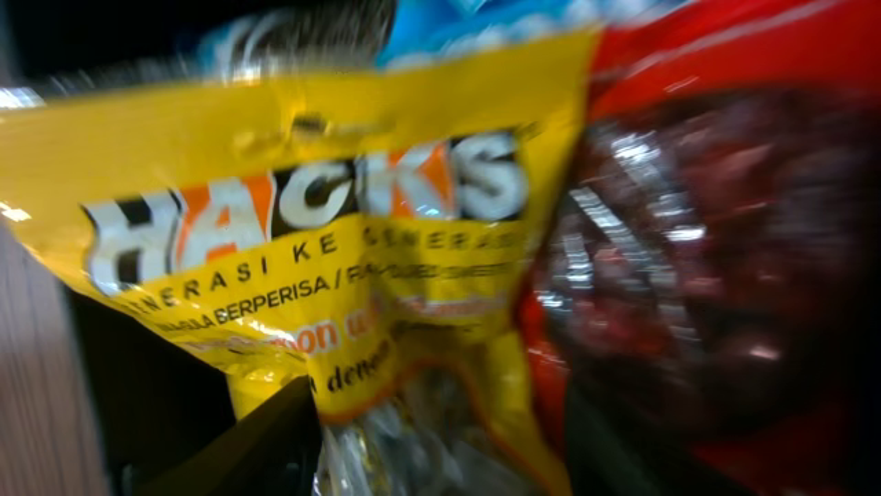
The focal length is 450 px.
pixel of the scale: Can't see any scale.
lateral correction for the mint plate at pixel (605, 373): No mint plate visible.
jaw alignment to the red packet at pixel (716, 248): Right 6.0 centimeters and up 3.1 centimeters.
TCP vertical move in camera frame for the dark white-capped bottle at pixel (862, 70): No dark white-capped bottle in this image.
